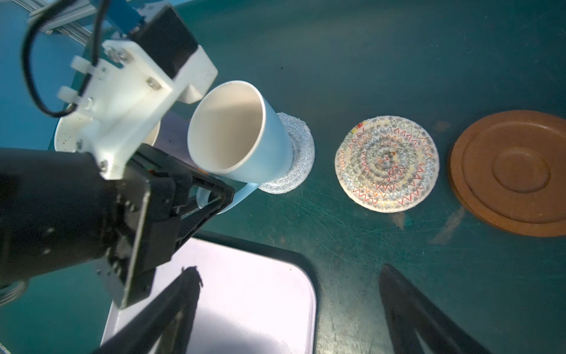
In this image, the pale lilac tray at (245, 306) sits on the gripper's left.
Looking down the gripper's axis, the fingertips are behind the pale lilac tray at (245, 306) by 84 mm.
Measured sideways from the fingers, the position of the grey-white woven round coaster at (298, 153) is 23 mm to the right.
The fingertips would come level with the grey-white woven round coaster at (298, 153) after a forward move of 181 mm.
To be aimed dead at the pale lilac tray at (245, 306), I should move in my camera view down.
